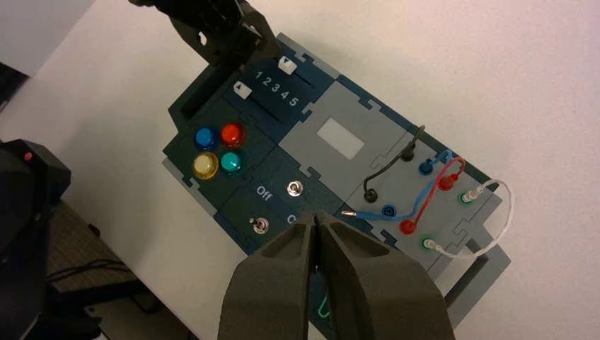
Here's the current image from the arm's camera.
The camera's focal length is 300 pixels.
- How far away does the spot at pixel (458, 112) sit from the point where this was shot? In centimeters, please. Format: JSON
- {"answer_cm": 39}
- How much farther than the spot at pixel (247, 244) is the spot at pixel (423, 40) from the camera? In centimeters, please. Format: JSON
- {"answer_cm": 11}
- The spot at pixel (90, 214) vs the spot at pixel (365, 287), which is nearer the lens? Format: JSON
- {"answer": "spot at pixel (365, 287)"}
- How far is the spot at pixel (279, 307) from where the picture was taken? In centimeters, please. Format: JSON
- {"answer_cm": 7}
- Estimate depth: the spot at pixel (56, 291). In centimeters, please. Format: JSON
- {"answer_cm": 47}
